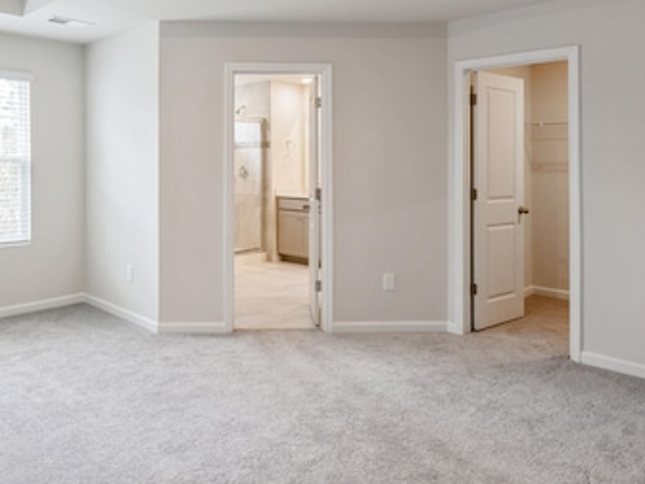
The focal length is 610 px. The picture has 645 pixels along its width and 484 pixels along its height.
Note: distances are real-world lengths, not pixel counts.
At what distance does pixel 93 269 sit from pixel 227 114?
2.13m

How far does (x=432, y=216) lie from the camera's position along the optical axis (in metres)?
4.98

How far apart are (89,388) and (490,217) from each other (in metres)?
3.37

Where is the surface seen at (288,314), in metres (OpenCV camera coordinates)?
(-0.33, 0.65, 5.61)

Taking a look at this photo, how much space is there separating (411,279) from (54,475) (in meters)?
3.14

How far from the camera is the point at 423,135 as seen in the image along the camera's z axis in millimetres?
4908

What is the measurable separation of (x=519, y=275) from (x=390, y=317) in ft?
4.40

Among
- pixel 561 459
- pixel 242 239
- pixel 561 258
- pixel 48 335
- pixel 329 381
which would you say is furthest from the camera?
pixel 242 239

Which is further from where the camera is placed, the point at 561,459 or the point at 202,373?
the point at 202,373

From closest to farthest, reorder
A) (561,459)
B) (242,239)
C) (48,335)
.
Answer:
(561,459), (48,335), (242,239)

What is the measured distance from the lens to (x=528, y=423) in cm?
335

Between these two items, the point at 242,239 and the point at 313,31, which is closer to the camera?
the point at 313,31

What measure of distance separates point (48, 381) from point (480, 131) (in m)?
3.67

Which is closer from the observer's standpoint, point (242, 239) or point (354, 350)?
point (354, 350)

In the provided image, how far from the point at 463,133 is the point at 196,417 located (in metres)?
2.96

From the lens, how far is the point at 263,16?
174 inches

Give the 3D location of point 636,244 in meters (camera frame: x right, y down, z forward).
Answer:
(1.94, 0.01, 4.13)

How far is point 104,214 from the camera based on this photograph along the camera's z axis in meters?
5.43

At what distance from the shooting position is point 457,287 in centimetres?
498

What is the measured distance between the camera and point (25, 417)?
312 centimetres

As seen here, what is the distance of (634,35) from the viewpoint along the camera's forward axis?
401 centimetres

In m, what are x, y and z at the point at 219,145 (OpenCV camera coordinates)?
(-0.82, -0.76, 4.71)

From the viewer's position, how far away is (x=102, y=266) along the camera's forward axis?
18.0ft
